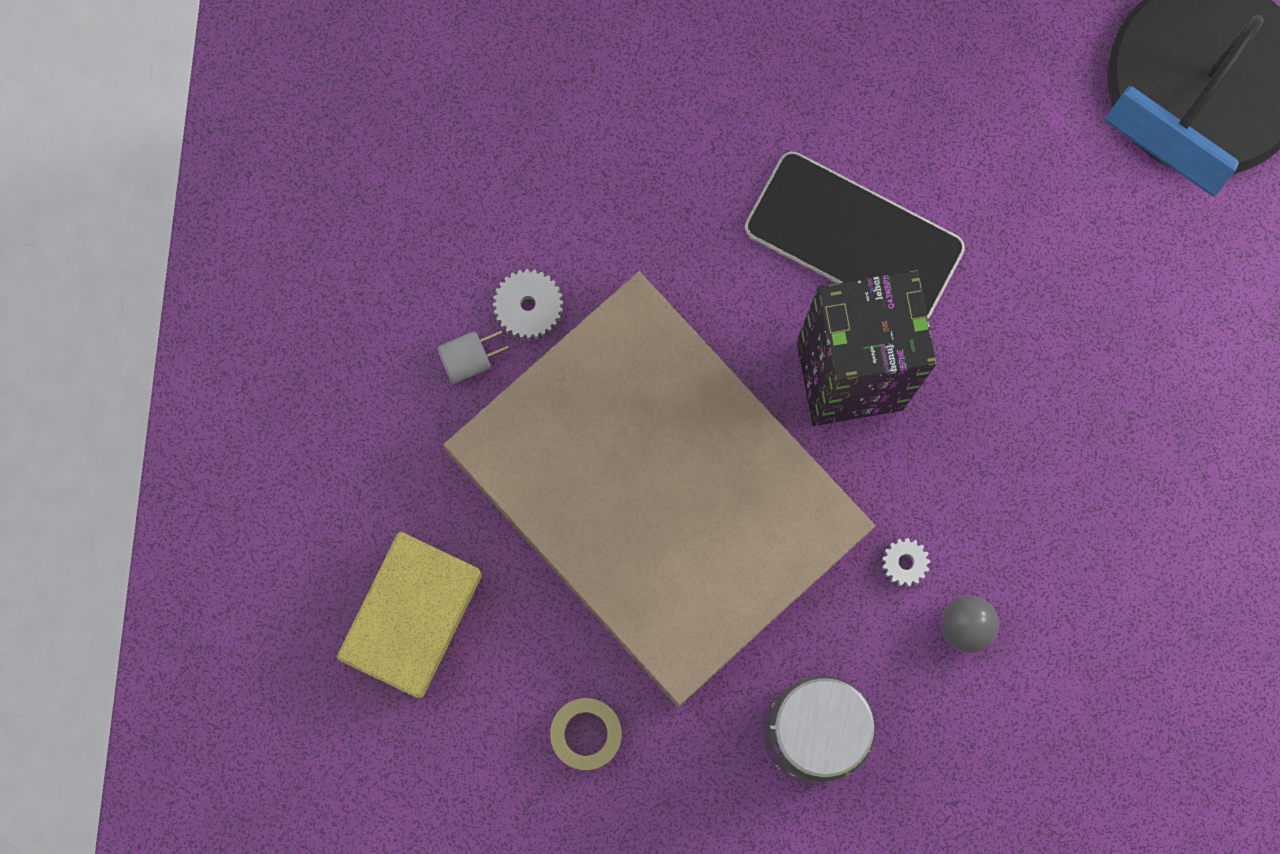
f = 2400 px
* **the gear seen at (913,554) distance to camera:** 5.9 feet
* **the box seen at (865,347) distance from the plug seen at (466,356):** 1.1 feet
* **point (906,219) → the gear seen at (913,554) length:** 0.8 feet
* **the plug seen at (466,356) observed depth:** 5.9 feet
